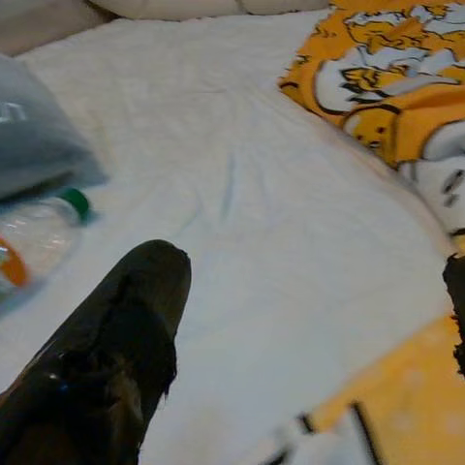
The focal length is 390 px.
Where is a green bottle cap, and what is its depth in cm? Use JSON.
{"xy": [72, 196], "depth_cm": 38.4}
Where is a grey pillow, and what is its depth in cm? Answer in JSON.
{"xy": [31, 145], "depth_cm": 39.4}
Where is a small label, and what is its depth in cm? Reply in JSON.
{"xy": [3, 273], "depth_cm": 30.8}
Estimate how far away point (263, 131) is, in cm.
49.8
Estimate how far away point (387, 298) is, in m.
0.277
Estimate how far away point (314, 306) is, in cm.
28.1
